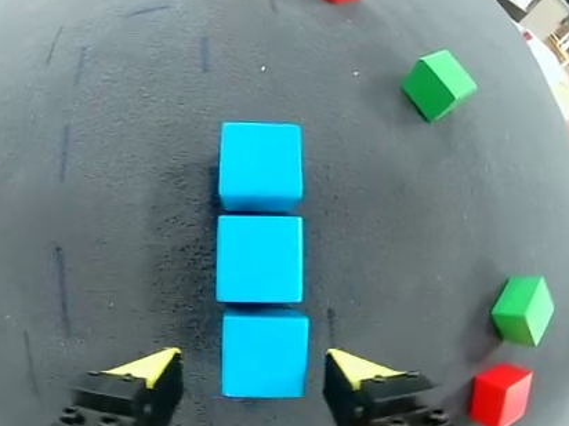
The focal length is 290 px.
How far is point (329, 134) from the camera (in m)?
0.136
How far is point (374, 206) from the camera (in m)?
0.133
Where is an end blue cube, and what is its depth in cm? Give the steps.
Position in the image: (265, 352)
Edge pixels: (221, 354), (307, 354)
Span in the image = 307 - 221 = 86 px
Real span ≈ 3.0 cm
Depth = focal length × real span / span in the image = 290 × 3.0 / 86 = 10.1 cm
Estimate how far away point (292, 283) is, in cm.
9.9
